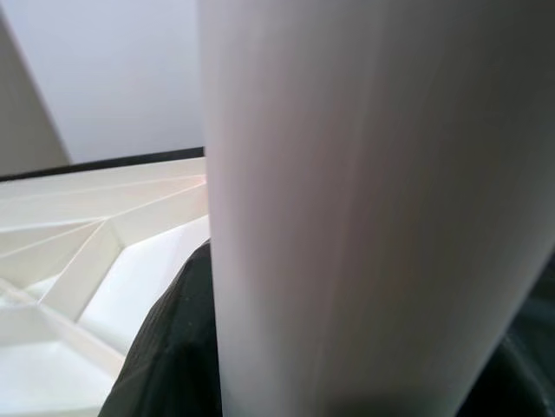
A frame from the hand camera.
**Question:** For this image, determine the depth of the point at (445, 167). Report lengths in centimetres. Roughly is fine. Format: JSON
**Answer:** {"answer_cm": 5}

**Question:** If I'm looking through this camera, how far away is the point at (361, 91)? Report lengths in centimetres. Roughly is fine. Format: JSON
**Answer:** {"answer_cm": 4}

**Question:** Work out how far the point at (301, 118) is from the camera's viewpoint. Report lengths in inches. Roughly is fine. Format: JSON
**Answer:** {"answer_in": 2}

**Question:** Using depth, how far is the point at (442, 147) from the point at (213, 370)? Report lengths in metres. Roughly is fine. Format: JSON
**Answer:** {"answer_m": 0.05}

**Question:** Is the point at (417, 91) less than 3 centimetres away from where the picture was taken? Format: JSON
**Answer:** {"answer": false}

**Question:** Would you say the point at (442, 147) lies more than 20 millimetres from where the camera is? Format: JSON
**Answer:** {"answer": true}

